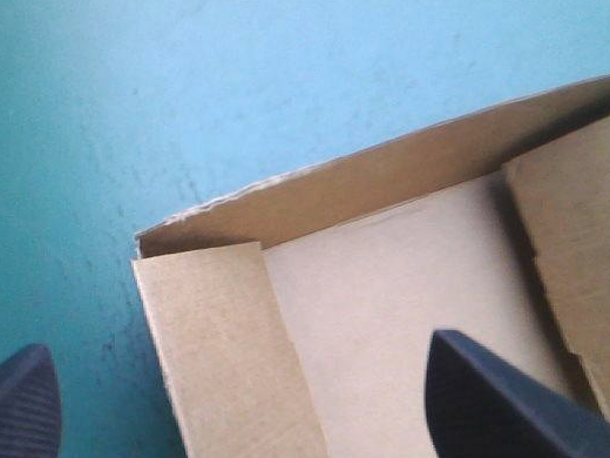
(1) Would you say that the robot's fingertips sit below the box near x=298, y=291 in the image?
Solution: Yes.
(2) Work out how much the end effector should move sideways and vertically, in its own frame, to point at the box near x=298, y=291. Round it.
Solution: 4 centimeters right / 10 centimeters down.
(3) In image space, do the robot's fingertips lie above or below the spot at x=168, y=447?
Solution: Above.
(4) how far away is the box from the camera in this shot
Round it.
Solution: Approx. 37 centimeters.
